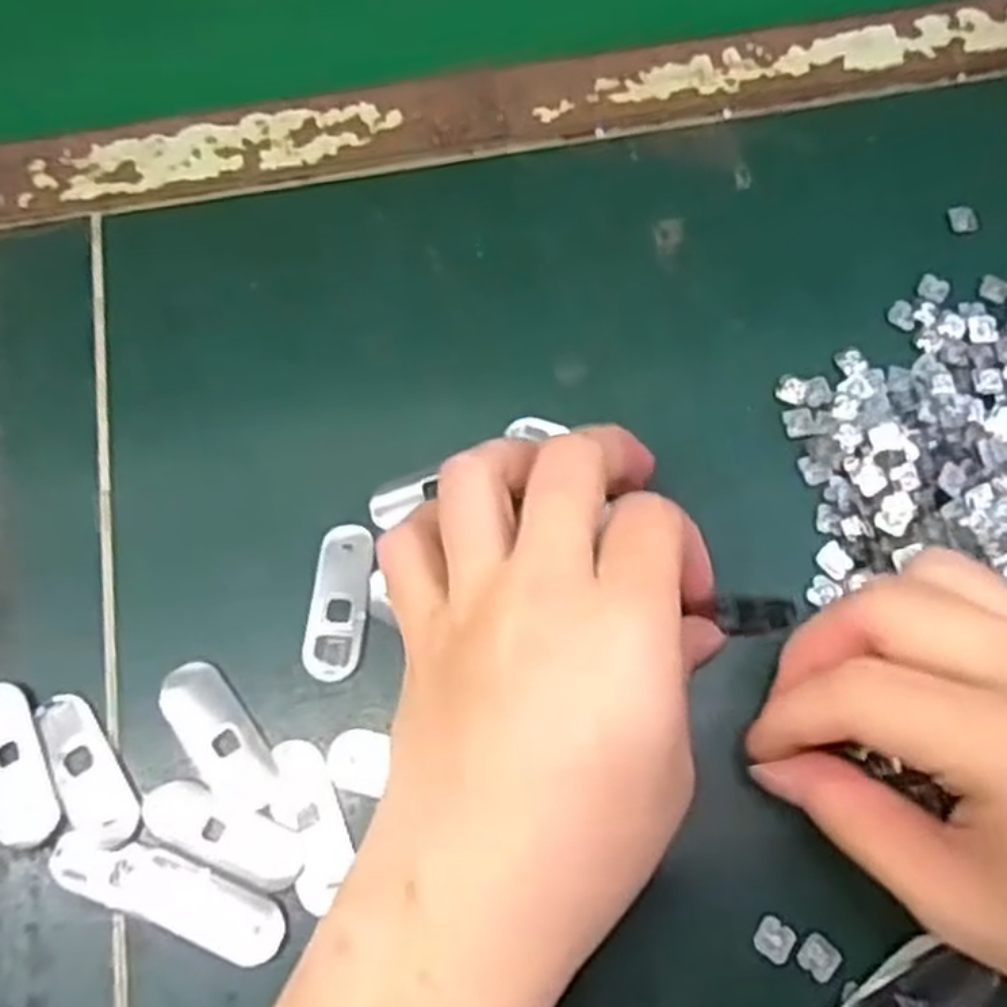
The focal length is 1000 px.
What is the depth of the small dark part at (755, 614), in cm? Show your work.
Endpoints: (710, 615), (800, 617)
Real size ≈ 2.9 cm
Apparent size = sqrt((800 - 710)^2 + (617 - 615)^2) = 90 px
Depth = focal length * real size / apparent size = 1000 * 2.9 / 90 = 32.2 cm
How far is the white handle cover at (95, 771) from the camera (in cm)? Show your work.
Endpoints: (48, 701), (121, 846)
Real size ≈ 4.9 cm
Apparent size = sqrt((121 - 48)^2 + (846 - 701)^2) = 162 px
Depth = focal length * real size / apparent size = 1000 * 4.9 / 162 = 30.2 cm
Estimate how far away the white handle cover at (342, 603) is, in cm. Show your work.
Endpoints: (354, 524), (326, 683)
Real size ≈ 5.3 cm
Apparent size = sqrt((354 - 326)^2 + (683 - 524)^2) = 161 px
Depth = focal length * real size / apparent size = 1000 * 5.3 / 161 = 32.9 cm
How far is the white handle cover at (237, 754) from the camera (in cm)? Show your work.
Endpoints: (196, 661), (293, 827)
Real size ≈ 5.9 cm
Apparent size = sqrt((293 - 196)^2 + (827 - 661)^2) = 192 px
Depth = focal length * real size / apparent size = 1000 * 5.9 / 192 = 30.7 cm
